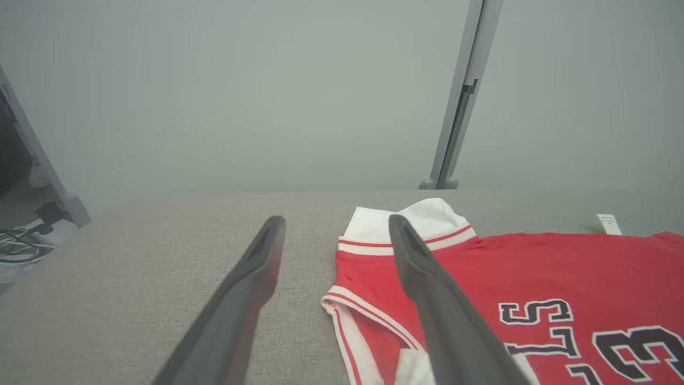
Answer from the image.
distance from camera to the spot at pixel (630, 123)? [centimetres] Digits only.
71.1
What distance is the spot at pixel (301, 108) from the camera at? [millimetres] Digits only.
616
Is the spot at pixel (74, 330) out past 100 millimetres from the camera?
Yes
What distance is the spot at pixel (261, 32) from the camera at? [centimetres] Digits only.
53.0
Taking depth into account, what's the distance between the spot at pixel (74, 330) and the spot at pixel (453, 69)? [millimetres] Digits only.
762
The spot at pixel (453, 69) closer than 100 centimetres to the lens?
Yes
